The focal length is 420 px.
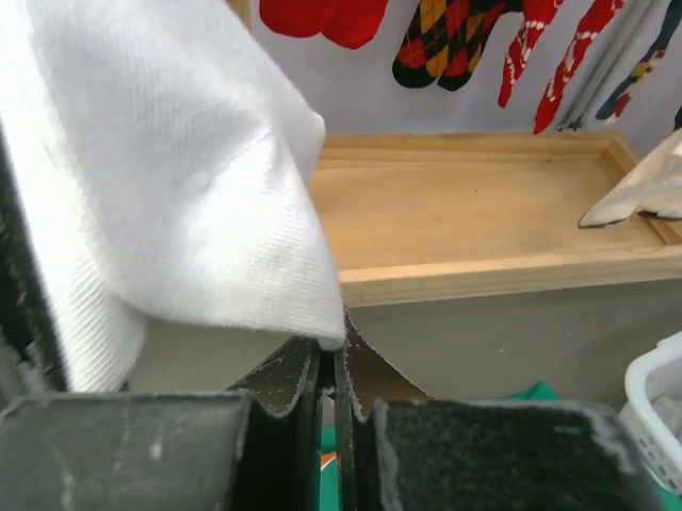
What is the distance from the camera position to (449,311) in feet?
1.526

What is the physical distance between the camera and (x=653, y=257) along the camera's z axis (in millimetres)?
474

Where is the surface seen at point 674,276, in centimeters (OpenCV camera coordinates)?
(42.0, 2.2, 52.0)

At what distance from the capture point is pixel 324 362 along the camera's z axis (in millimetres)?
98

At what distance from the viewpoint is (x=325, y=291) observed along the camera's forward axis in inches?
3.61

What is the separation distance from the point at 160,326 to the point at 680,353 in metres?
0.470

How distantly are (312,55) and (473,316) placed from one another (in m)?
0.409

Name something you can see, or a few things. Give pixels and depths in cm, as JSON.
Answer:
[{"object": "white sock", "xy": [161, 202], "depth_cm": 7.3}, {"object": "white basket", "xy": [663, 389], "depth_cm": 36.8}, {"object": "wooden tray", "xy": [468, 228], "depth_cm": 53.7}]

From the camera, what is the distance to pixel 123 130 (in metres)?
0.066

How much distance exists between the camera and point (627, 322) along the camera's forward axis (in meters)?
0.478

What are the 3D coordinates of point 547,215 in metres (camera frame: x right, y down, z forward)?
(0.280, -0.059, 0.564)

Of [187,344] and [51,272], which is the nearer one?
[51,272]

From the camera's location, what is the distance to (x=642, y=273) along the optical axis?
499mm

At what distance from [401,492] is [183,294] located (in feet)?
0.189

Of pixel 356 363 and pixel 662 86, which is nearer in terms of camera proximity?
pixel 356 363

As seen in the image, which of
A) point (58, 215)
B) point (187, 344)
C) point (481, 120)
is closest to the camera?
point (58, 215)

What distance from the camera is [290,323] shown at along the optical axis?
87 mm
